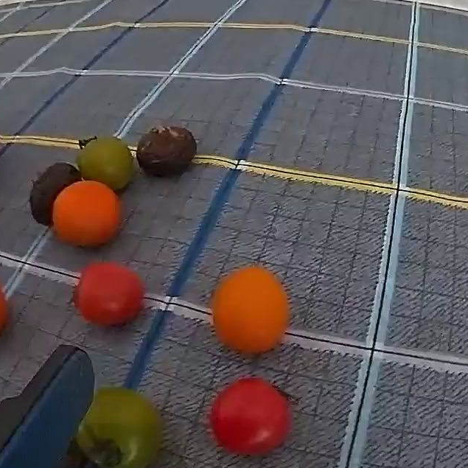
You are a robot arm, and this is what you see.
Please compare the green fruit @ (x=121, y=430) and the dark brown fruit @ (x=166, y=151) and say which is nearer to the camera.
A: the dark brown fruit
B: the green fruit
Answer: B
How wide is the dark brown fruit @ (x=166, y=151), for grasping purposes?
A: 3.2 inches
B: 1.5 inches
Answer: B
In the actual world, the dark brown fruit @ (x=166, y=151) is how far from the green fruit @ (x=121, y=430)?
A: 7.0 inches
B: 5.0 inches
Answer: A
